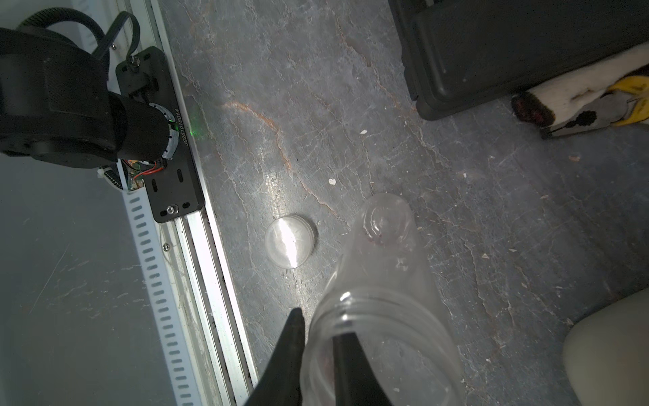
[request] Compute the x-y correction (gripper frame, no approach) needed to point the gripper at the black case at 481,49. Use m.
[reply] 0.114 right, then 0.103 up
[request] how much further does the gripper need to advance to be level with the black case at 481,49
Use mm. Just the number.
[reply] 126
